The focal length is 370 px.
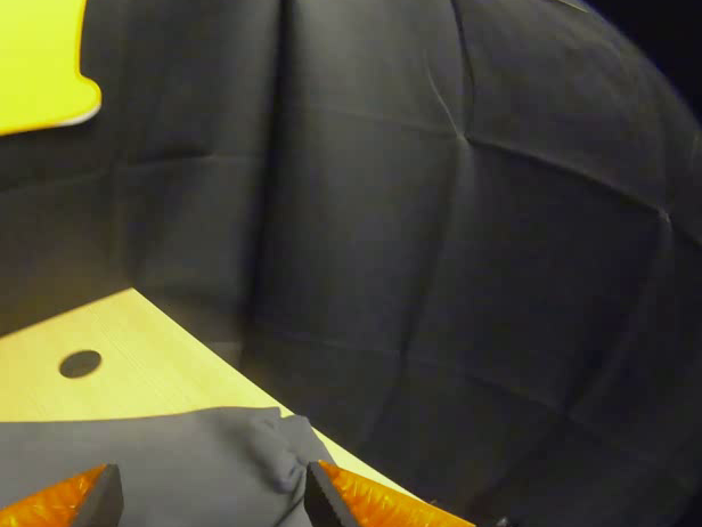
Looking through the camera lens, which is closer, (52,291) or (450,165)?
(52,291)

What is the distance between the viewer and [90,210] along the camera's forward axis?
0.368 metres

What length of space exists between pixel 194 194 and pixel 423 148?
345 mm

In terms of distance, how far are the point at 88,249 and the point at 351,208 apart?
1.255ft

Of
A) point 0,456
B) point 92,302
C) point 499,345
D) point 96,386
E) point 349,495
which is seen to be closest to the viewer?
point 349,495

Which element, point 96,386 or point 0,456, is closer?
point 0,456

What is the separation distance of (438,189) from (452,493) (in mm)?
652

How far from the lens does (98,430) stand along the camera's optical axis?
248 millimetres

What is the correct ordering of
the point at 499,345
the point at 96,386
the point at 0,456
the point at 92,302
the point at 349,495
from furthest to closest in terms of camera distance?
1. the point at 499,345
2. the point at 92,302
3. the point at 96,386
4. the point at 0,456
5. the point at 349,495

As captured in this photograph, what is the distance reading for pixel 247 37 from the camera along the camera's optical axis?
432mm

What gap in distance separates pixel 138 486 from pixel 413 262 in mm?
478

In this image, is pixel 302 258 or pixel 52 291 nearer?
pixel 52 291

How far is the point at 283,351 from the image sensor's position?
25.67 inches

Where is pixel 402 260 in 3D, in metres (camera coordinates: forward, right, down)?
(0.559, 0.080, -0.006)

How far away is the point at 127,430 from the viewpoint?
261mm

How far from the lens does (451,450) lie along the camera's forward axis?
0.607m

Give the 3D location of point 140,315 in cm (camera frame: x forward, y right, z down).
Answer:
(43.6, -28.6, 7.8)

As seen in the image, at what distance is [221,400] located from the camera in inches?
13.53

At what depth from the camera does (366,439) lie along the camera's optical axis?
0.650 meters

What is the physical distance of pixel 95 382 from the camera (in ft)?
1.014

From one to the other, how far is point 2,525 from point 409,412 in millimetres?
649

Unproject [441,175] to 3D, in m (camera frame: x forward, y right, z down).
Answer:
(0.510, 0.140, -0.142)

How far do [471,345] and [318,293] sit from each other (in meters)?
0.271
